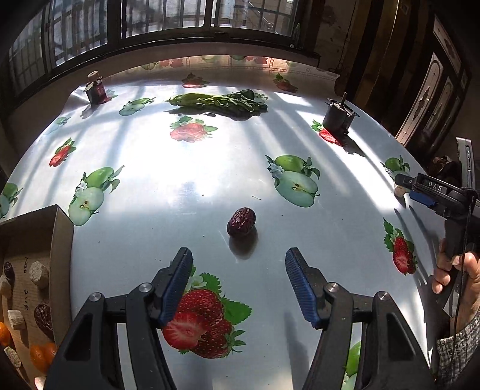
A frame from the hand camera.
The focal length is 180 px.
As a shutter curtain closes across the frame starting from the left, which is hidden last, the black motor or the wrinkled red date?
the black motor
With equal real widths, which would appear wider in the image: the wrinkled red date or the black motor?
the wrinkled red date
To get the wrinkled red date sliding away from the black motor, which side of it do I hit, right or left, camera view?
right
If fog creeps into the image from the top edge, which of the wrinkled red date or the black motor is swallowed first?
the black motor
For which would a laser rangefinder at the camera measure a longer light flight time: the black motor or the wrinkled red date?
the black motor
